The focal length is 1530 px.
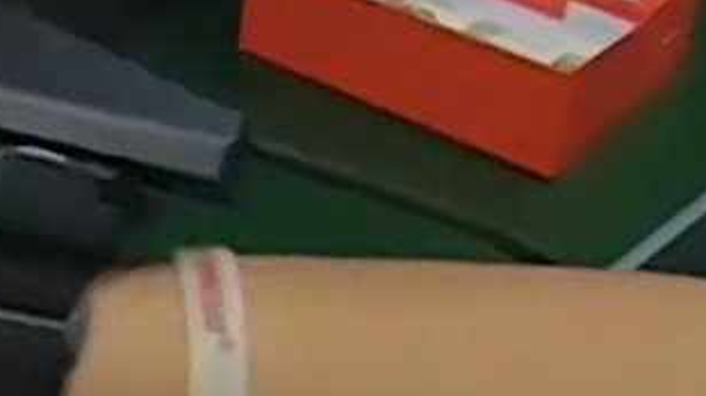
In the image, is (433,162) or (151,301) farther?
(433,162)

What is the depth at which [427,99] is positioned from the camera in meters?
0.710

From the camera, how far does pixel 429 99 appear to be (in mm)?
710

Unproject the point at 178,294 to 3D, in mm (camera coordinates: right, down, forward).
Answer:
(-36, 20, 313)

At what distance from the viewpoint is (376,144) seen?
2.418 ft

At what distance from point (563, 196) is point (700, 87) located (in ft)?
1.825

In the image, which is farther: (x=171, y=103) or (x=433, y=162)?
(x=433, y=162)

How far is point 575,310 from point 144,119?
0.101m

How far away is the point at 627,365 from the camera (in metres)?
0.321

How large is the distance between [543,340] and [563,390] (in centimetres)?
1.2

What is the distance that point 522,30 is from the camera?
72.7cm

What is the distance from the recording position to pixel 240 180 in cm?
32.4

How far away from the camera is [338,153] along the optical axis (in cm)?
75.4

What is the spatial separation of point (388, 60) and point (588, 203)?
0.122m

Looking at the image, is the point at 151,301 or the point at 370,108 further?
the point at 370,108

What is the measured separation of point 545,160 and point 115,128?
41.5 cm

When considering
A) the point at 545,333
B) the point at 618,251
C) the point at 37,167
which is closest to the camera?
the point at 37,167

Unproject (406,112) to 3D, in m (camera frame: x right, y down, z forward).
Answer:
(0.025, -0.040, 0.718)

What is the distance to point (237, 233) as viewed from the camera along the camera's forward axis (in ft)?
1.083

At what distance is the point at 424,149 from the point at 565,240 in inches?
3.36

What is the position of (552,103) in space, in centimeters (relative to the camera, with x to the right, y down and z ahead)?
(8.9, -4.2, 68.4)

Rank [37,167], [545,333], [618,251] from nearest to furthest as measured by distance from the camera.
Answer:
[37,167] < [545,333] < [618,251]

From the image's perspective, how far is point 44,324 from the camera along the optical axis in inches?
11.89
